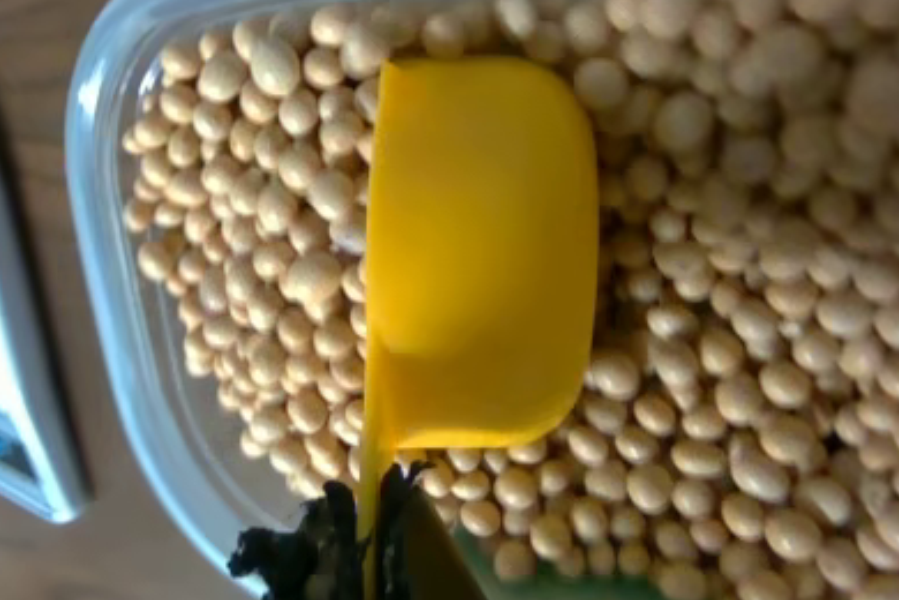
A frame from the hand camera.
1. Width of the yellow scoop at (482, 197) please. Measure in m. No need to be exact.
0.03 metres.
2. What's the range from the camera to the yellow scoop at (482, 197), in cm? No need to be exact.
10 centimetres.
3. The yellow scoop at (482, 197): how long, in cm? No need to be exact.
5 centimetres.
